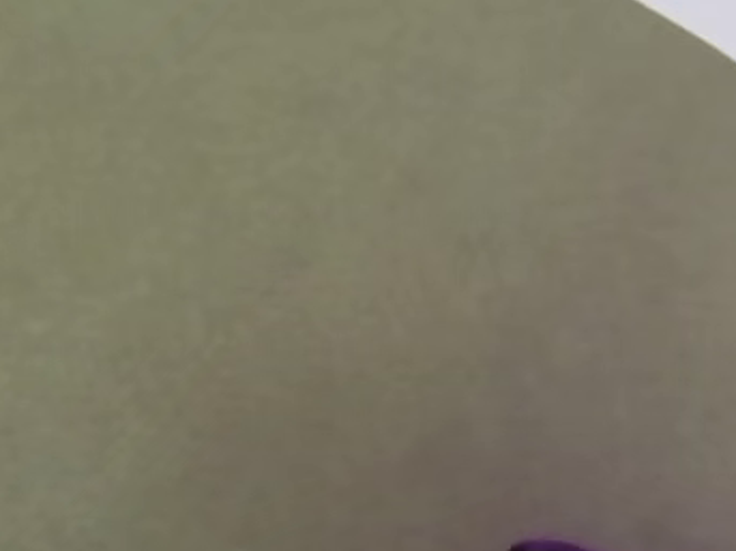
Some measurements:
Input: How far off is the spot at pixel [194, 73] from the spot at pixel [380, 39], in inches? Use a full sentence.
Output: The straight-line distance between the spot at pixel [380, 39] and the spot at pixel [194, 73] is 1.8 in.
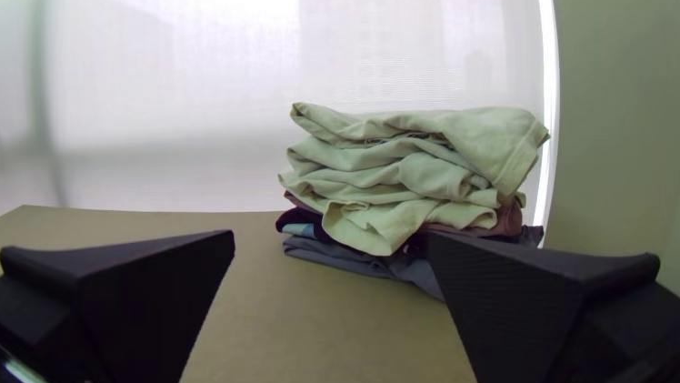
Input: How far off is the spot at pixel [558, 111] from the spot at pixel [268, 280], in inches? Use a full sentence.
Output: The straight-line distance between the spot at pixel [268, 280] and the spot at pixel [558, 111] is 28.3 in.
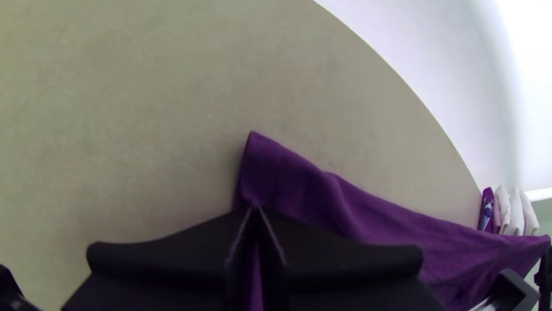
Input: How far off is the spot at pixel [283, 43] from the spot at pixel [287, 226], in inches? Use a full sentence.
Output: The straight-line distance between the spot at pixel [287, 226] and the spot at pixel [283, 43] is 5.1 in.
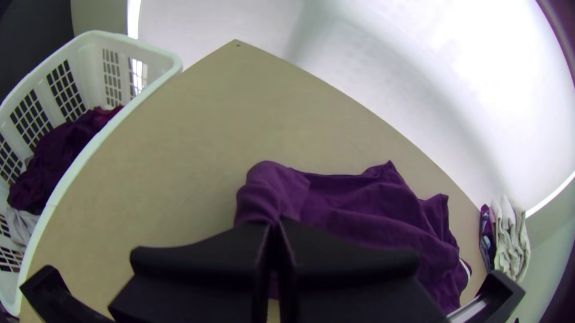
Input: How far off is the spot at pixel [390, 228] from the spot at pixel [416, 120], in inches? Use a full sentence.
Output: The straight-line distance between the spot at pixel [416, 120] and the spot at pixel [390, 228] is 15.9 in.
